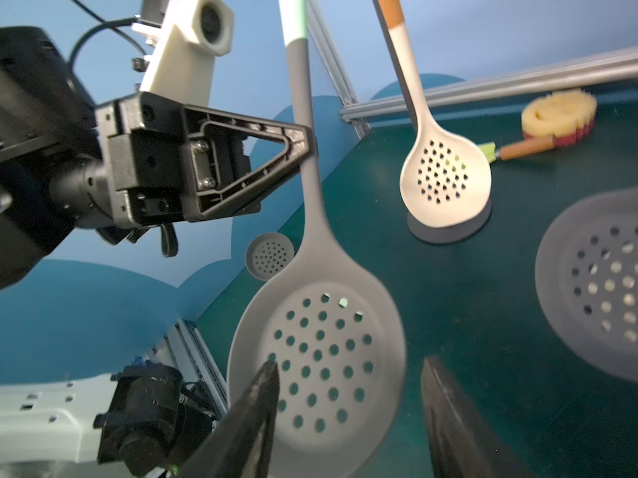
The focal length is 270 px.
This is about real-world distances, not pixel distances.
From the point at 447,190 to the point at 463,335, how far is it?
0.17 meters

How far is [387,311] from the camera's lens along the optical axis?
0.14m

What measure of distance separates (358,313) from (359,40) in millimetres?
744

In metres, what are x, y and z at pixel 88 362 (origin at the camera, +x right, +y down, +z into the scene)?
(-0.457, 0.229, 0.594)

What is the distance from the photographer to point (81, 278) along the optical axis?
555mm

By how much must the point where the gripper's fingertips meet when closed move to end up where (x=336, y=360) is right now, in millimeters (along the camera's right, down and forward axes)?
(-4, 11, 43)

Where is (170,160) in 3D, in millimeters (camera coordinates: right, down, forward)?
(-87, -44, 164)

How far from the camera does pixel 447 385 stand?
78mm

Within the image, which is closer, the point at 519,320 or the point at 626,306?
the point at 626,306

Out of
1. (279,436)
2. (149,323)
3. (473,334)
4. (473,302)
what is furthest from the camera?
(149,323)

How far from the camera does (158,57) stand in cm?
16.6

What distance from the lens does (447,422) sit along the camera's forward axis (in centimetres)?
7.5

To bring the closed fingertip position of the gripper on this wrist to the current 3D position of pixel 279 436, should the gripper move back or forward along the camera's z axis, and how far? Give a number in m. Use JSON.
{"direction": "forward", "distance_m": 0.034}

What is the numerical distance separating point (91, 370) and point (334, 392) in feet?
2.22

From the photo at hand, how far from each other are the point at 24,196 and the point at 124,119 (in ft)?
0.36

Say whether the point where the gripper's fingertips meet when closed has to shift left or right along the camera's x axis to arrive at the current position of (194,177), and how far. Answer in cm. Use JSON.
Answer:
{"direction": "left", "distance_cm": 8.8}

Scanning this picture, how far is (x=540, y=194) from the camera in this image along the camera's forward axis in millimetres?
382

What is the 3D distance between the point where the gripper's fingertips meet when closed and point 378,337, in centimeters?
4.6

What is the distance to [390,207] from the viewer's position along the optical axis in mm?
551

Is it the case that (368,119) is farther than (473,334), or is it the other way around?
(368,119)

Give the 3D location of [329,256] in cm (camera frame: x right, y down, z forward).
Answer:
(0.7, 0.9, 15.2)

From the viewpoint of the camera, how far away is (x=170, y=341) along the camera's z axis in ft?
2.10

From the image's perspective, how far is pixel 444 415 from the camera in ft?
0.25

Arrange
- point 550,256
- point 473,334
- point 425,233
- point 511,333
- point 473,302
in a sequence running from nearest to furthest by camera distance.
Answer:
point 550,256 → point 511,333 → point 473,334 → point 473,302 → point 425,233

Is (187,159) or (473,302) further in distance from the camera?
(473,302)

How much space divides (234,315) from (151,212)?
46.2 centimetres

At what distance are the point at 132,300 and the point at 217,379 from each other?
0.27 m
